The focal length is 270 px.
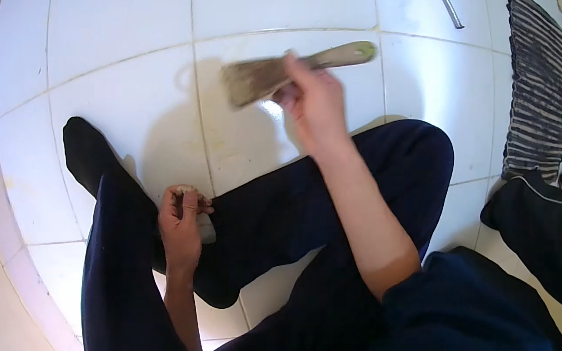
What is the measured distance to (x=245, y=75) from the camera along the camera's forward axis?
0.970 feet

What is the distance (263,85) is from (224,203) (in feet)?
0.67

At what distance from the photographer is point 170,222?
0.35 metres

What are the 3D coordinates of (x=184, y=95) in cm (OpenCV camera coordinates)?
(-14.7, -12.1, 37.6)

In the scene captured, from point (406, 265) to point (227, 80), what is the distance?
0.32 m

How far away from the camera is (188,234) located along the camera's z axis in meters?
0.35

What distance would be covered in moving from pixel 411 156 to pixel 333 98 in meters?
0.14

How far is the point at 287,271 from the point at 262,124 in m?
0.28

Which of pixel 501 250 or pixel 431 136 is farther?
pixel 501 250

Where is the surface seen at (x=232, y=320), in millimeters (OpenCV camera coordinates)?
(-127, 359, 593)

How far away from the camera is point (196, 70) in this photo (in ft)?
1.21

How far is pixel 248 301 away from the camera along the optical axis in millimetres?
508

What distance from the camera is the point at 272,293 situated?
1.661 ft

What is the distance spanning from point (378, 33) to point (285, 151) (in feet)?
0.84

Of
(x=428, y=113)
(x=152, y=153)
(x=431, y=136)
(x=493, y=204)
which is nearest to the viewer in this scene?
(x=431, y=136)

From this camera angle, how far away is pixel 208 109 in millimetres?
389

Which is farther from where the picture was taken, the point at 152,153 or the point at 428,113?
the point at 428,113

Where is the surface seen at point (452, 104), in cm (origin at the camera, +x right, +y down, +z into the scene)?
(33.2, -14.6, 43.7)

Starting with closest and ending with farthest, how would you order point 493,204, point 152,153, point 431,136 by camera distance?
1. point 431,136
2. point 152,153
3. point 493,204

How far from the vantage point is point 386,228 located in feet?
0.99

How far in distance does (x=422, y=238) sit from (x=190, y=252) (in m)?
0.34

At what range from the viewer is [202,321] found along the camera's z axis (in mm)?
569
